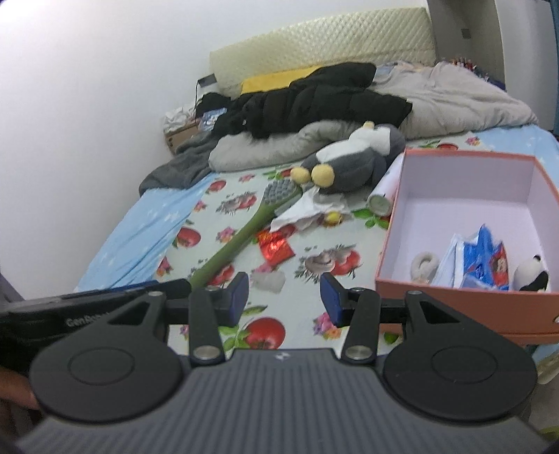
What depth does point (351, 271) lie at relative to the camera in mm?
432

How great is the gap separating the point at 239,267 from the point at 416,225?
36.6cm

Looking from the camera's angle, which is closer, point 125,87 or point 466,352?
point 466,352

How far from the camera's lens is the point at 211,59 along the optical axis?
1854 millimetres

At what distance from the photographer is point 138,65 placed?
58.51 inches

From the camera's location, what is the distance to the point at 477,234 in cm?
35.4

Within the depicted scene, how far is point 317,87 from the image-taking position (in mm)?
805

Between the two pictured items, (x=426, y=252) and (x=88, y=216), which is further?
(x=88, y=216)

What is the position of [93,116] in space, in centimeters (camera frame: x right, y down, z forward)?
(-120.4, -64.1, 122.5)

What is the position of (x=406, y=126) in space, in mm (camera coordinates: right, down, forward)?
(377, -281, 700)

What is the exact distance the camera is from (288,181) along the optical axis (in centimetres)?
64.7

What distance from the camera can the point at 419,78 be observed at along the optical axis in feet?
3.126

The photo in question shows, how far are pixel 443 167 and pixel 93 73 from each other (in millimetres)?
1921

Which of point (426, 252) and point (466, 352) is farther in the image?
point (426, 252)

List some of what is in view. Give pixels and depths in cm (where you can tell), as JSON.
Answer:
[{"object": "orange box", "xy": [468, 304], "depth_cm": 21.2}, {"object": "white can", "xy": [382, 197], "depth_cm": 49.3}, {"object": "long green brush", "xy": [241, 238], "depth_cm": 56.9}, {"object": "small panda toy", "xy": [532, 275]}, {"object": "red packet", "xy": [275, 246], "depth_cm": 53.9}]

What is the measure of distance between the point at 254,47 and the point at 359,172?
176.9 cm

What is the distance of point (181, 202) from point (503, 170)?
3.028 ft

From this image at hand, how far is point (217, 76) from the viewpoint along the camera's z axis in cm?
193.3
